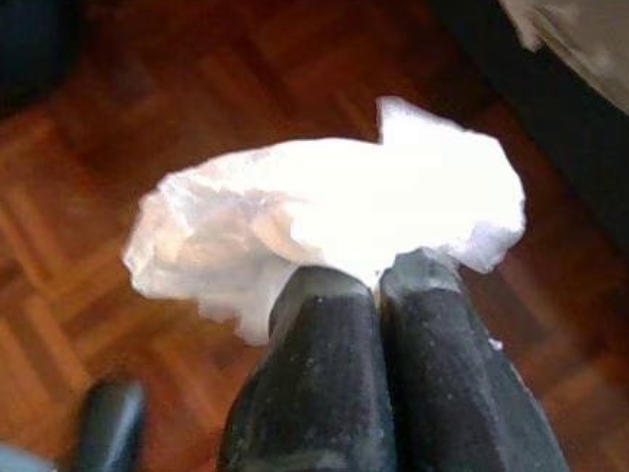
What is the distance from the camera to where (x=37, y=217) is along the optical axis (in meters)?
0.727

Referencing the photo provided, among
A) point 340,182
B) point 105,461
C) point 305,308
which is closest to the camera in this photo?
point 305,308

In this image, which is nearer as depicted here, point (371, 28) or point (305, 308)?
point (305, 308)

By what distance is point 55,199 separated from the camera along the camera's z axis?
734 mm

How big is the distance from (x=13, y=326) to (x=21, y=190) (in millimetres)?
166

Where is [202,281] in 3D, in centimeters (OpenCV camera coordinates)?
(-2.0, 0.8, 10.5)

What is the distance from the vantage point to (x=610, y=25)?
15.33 inches

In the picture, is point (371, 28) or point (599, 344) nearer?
point (599, 344)

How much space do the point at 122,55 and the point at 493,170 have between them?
0.807 m

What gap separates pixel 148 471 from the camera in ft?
2.142

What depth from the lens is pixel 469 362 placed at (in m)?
0.061

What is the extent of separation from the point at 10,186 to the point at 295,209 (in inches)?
29.75

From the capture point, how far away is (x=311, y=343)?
6.1 cm

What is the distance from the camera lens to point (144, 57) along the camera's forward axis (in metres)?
0.816

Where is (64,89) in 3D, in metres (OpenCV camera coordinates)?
(-0.335, -0.198, 0.802)

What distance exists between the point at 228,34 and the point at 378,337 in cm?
81.4

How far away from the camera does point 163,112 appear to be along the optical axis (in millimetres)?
795

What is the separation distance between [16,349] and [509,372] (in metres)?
0.737

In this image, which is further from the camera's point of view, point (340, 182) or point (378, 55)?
point (378, 55)

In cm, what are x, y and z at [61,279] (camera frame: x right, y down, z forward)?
(-29.6, 5.1, 70.3)

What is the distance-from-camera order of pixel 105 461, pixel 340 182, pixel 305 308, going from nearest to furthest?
1. pixel 305 308
2. pixel 340 182
3. pixel 105 461

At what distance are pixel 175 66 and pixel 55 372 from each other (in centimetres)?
42.3

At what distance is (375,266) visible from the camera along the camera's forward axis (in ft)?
0.260
